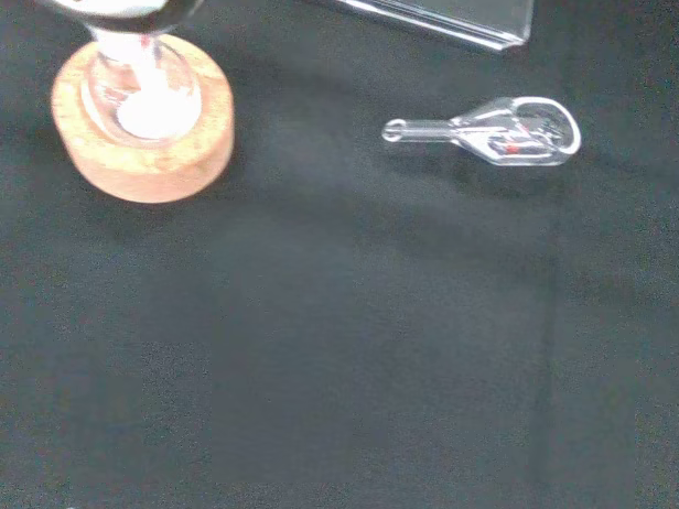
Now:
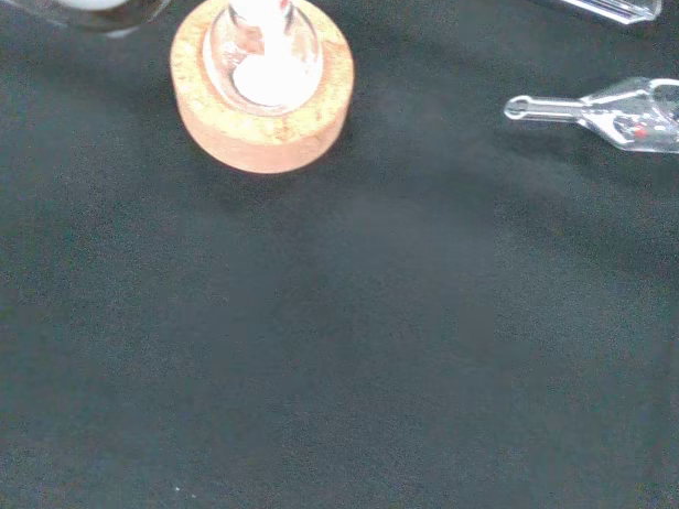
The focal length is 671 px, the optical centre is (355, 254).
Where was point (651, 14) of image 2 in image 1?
[521, 39]
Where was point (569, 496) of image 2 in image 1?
[456, 489]
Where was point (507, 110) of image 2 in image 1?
[385, 133]
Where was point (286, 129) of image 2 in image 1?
[166, 159]
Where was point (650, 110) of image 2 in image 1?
[515, 125]
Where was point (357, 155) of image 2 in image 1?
[245, 181]
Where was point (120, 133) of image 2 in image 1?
[9, 173]
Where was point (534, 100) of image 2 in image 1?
[408, 123]
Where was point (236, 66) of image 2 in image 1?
[118, 104]
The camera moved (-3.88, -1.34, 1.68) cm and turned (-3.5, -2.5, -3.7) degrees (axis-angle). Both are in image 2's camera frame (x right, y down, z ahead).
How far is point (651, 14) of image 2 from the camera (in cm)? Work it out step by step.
Match in image 1: (521, 39)
Lens distortion: small
Corrected for the turn = (521, 39) rotated by (3.5, 2.5, 3.7) degrees = (572, 2)
Shift in x = 572 - 651 = -79 px
Pixels from centre = 572 - 355 = 217 px
Depth = (focal length · move right - pixels from centre · move ahead) / shift = (671 · (-3.88) - 217 · 1.68) / (-79) = (-2603.48 - 364.56) / (-79) = -2968.04 / (-79) = 37.6 cm
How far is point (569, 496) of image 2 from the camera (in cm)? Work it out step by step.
Match in image 1: (456, 489)
Lens distortion: small
Corrected for the turn = (456, 489) rotated by (3.5, 2.5, 3.7) degrees = (470, 452)
Shift in x = 470 - 569 = -99 px
Pixels from centre = 470 - 355 = 115 px
Depth = (focal length · move right - pixels from centre · move ahead) / shift = (671 · (-3.88) - 115 · 1.68) / (-99) = (-2603.48 - 193.2) / (-99) = -2796.68 / (-99) = 28.2 cm
